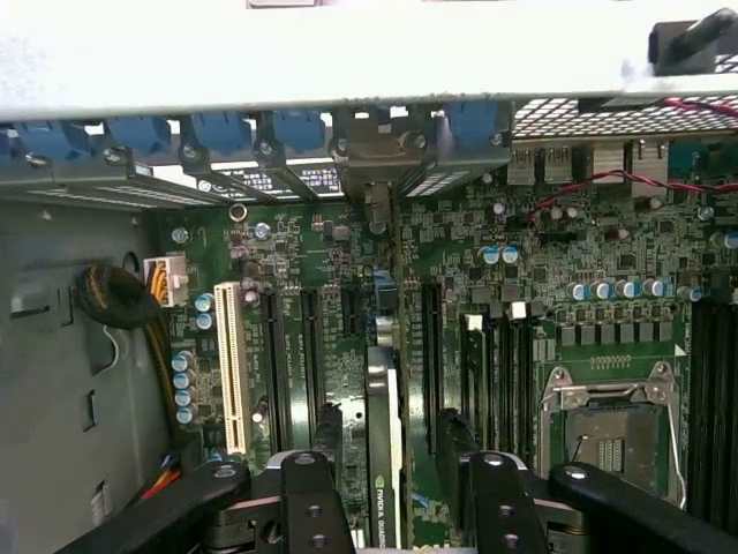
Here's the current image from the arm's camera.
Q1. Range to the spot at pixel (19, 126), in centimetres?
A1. 10.4 centimetres

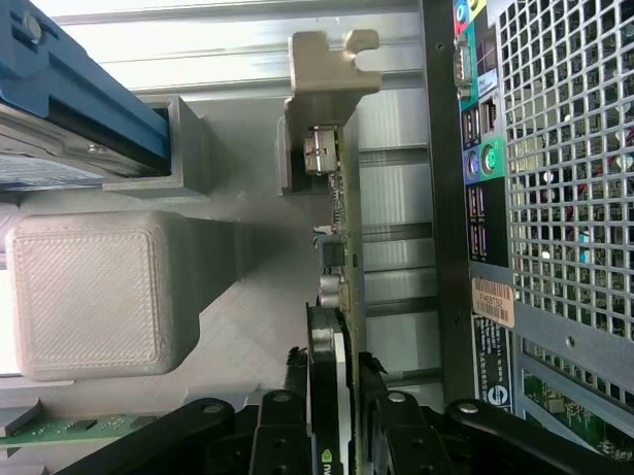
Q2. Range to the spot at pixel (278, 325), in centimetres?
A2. 20.9 centimetres

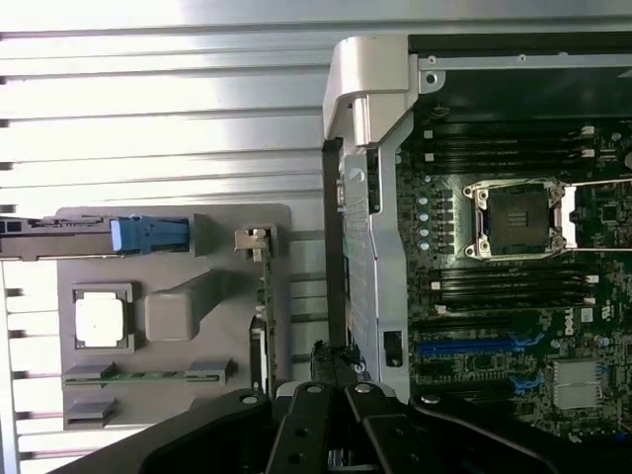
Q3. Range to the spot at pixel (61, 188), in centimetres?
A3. 36.7 centimetres

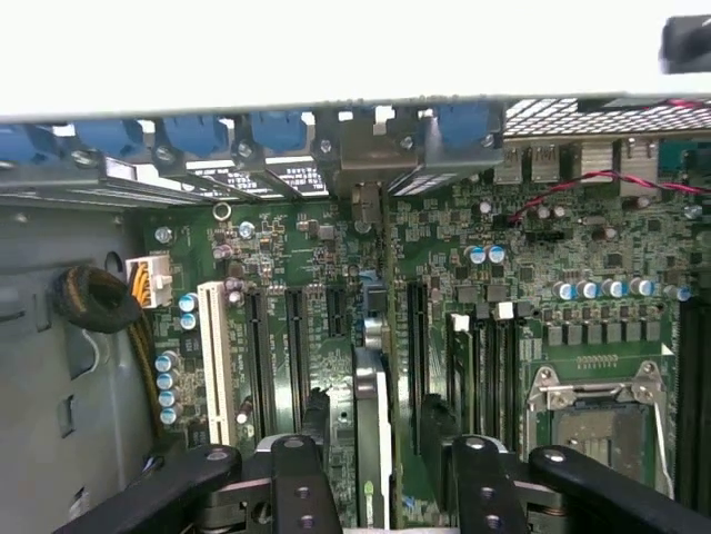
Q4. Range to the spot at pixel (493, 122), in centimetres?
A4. 10.9 centimetres

